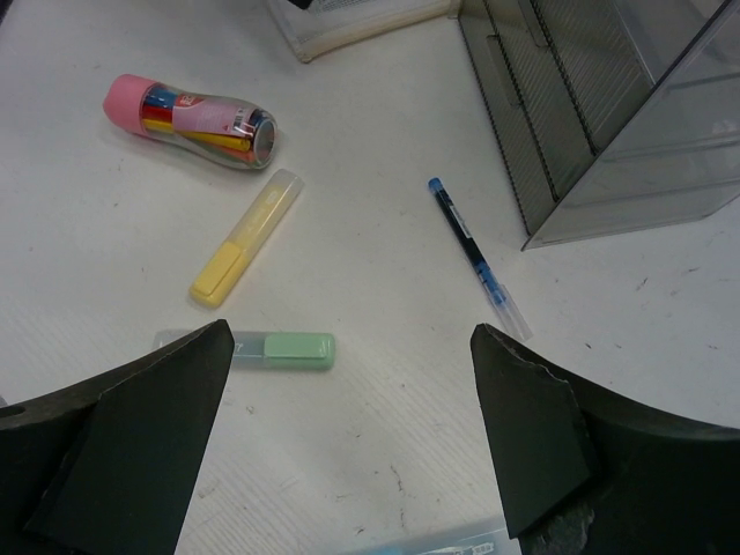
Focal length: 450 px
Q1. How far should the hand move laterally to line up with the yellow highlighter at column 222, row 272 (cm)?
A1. 9.6 cm left

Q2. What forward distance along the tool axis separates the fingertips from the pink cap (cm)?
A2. 23.3 cm

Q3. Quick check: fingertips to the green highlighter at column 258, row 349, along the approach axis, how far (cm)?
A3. 7.3 cm

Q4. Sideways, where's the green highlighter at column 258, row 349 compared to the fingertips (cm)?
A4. 6.8 cm left

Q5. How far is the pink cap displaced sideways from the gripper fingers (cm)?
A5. 18.1 cm left

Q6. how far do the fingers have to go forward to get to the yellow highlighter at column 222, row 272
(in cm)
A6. 12.0 cm

